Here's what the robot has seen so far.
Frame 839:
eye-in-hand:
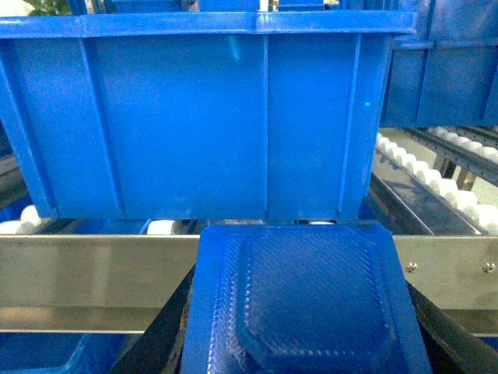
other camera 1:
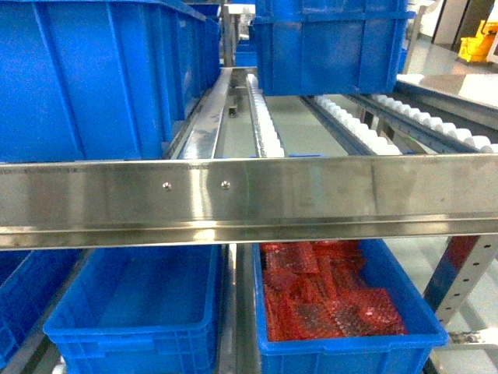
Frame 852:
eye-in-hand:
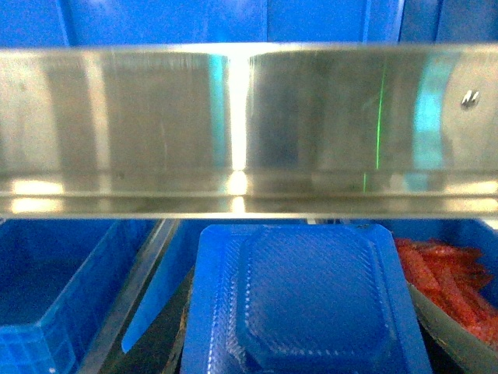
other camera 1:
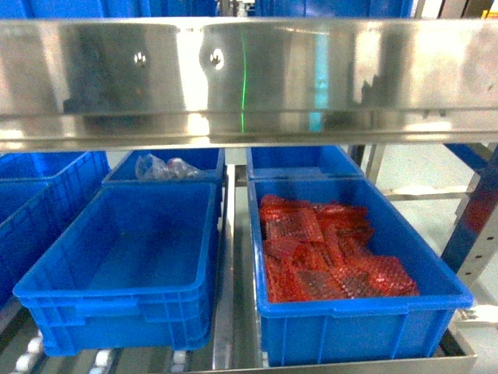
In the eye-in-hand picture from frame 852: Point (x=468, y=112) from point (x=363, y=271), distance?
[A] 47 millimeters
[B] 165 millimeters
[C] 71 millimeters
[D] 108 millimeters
[B]
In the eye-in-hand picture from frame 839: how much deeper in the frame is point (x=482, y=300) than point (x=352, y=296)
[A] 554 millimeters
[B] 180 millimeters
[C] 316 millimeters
[B]
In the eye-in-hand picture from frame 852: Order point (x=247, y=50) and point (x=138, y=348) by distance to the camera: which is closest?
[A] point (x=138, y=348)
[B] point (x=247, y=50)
[A]
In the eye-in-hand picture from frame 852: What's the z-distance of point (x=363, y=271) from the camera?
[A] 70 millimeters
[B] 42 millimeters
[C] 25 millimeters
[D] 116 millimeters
[A]
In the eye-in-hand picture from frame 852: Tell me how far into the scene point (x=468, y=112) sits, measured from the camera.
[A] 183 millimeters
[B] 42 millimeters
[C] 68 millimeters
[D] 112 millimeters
[A]
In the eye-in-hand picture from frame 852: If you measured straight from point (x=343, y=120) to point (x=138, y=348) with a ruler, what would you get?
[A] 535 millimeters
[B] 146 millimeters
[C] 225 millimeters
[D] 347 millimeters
[B]
